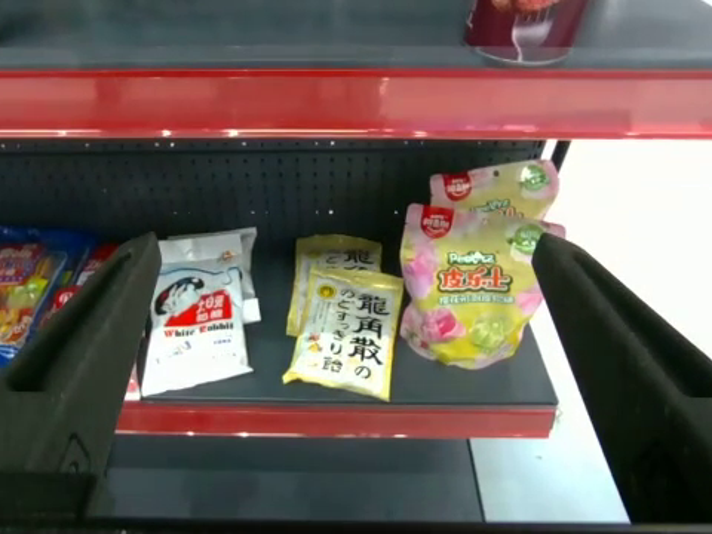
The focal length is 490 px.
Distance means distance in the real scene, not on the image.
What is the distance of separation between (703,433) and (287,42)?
1.030ft

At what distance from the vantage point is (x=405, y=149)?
0.683 meters

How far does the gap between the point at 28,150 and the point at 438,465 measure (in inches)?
33.86

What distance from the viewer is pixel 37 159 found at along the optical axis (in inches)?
25.80

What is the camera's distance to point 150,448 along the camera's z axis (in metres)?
0.906

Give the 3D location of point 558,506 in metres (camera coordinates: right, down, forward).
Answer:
(0.417, 0.499, 1.065)

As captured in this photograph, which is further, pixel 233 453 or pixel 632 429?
pixel 233 453

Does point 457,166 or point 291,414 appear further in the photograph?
point 457,166

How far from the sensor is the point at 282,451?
3.035ft

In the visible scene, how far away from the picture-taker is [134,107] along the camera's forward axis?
11.44 inches

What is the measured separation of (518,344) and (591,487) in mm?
658

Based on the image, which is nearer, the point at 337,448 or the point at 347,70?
the point at 347,70

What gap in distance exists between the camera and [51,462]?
0.221ft

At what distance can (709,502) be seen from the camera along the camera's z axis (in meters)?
0.074

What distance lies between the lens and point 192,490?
0.871m

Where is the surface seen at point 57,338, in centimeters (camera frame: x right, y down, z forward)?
(-5.4, 1.3, 8.3)

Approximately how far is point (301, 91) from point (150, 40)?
0.117 meters
